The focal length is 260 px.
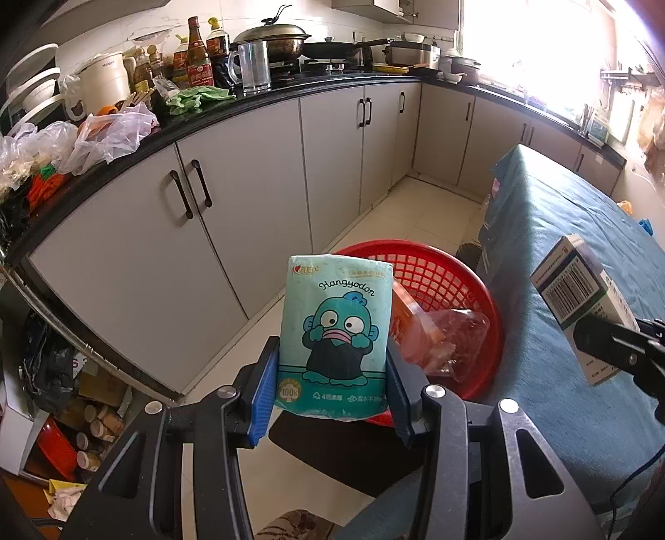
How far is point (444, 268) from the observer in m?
0.28

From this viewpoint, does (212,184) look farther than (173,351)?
No

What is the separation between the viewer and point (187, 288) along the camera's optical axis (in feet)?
1.99

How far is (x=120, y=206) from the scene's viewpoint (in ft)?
1.18

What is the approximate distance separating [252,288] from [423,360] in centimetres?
70.4

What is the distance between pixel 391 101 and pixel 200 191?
1.03 metres

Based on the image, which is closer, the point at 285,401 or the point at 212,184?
the point at 285,401

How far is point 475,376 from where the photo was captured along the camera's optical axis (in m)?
0.19

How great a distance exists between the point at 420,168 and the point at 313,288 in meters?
1.83

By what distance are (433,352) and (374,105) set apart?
1.08 metres

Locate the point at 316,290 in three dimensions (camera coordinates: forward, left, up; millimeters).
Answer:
(114, 6, -6)

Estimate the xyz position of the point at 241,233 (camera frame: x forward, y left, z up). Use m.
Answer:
(0.695, 0.257, 0.125)

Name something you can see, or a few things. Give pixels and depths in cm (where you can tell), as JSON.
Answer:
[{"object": "teal tissue pack", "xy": [335, 332], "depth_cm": 10.5}, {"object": "clear plastic wrapper", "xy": [453, 341]}, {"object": "red mesh basket", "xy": [449, 274]}, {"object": "black counter", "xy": [266, 98], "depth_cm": 52.0}, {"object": "orange box", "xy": [410, 320], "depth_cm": 26.8}]

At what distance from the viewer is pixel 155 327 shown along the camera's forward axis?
551 millimetres

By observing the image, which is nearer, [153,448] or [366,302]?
[153,448]

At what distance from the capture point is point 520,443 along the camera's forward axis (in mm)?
49

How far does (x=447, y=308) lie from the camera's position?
29.7 centimetres

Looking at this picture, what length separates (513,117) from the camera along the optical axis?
99.1 centimetres
